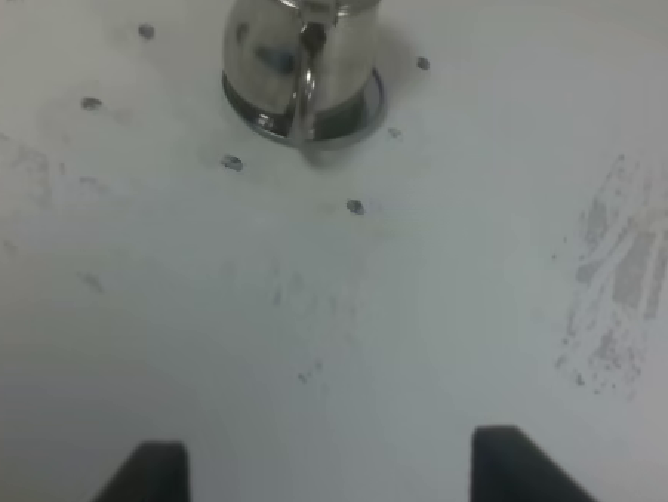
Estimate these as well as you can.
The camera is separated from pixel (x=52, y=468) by 36.0 centimeters.
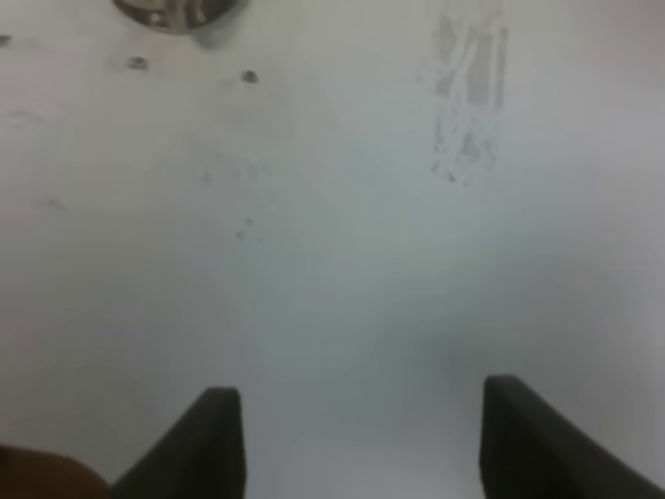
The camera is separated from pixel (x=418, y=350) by 33.6 centimeters.
